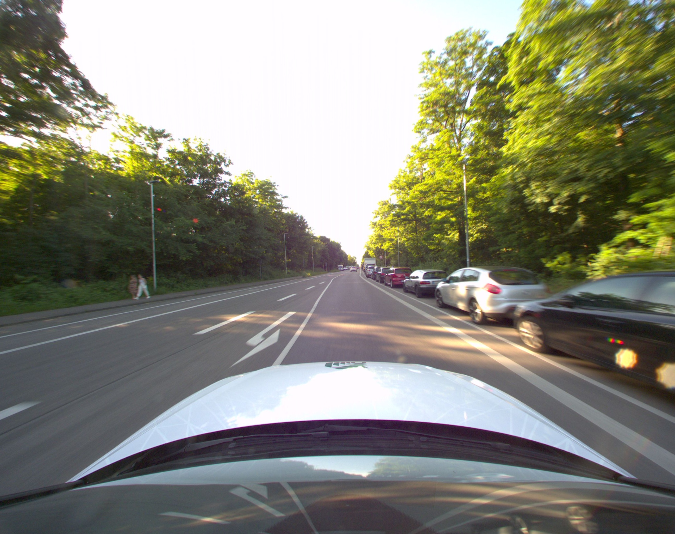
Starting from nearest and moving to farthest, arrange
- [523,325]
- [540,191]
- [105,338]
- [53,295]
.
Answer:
1. [523,325]
2. [105,338]
3. [540,191]
4. [53,295]

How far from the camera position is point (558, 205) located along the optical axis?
10398mm

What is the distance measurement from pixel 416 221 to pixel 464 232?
18.5 meters

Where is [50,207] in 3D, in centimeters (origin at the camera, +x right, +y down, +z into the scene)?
(-2464, -487, 2136)

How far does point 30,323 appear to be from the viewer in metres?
9.89

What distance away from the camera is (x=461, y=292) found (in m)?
7.34

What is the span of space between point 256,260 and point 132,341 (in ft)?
106

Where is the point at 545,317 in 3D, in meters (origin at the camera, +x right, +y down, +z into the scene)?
(3.30, 0.83, 4.11)

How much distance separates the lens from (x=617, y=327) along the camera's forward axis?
10.2 feet

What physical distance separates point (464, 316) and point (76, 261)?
906 inches

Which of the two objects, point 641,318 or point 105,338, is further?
point 105,338

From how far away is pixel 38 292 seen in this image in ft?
44.1

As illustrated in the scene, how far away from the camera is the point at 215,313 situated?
29.5ft

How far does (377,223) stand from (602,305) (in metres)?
70.8

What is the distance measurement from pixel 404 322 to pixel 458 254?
55.7 ft

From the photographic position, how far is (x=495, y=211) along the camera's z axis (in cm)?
1564

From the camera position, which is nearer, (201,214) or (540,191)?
(540,191)

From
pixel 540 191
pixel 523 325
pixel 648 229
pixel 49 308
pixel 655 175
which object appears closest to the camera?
pixel 523 325

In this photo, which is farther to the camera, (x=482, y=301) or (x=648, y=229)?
(x=648, y=229)

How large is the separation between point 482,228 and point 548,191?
10.6 metres

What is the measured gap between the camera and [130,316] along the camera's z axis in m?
9.71

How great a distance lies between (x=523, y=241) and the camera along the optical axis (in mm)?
15703

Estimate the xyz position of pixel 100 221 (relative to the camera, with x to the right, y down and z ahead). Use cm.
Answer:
(-1715, -308, 1795)
